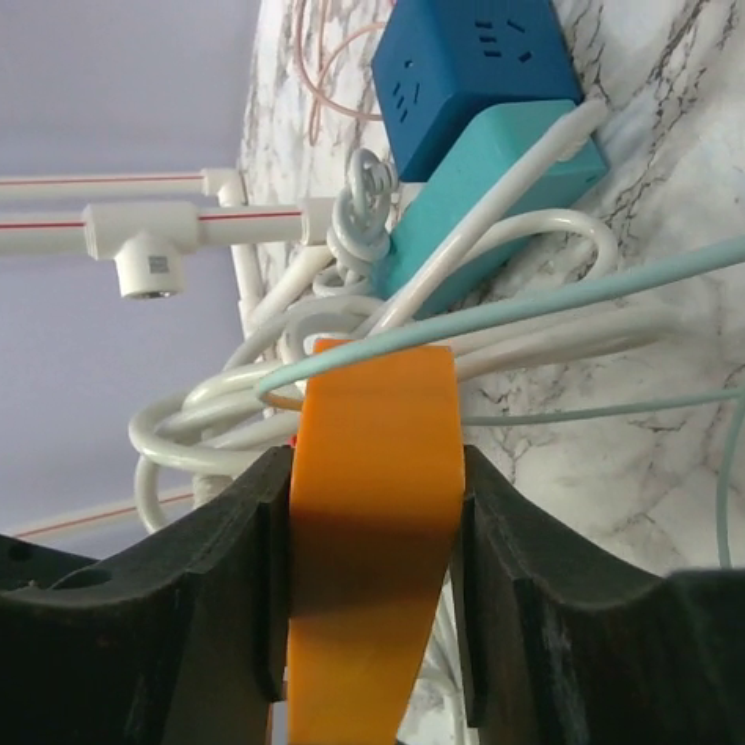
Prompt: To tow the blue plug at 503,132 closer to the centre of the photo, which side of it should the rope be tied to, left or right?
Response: left

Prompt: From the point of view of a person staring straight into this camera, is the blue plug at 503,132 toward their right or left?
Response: left

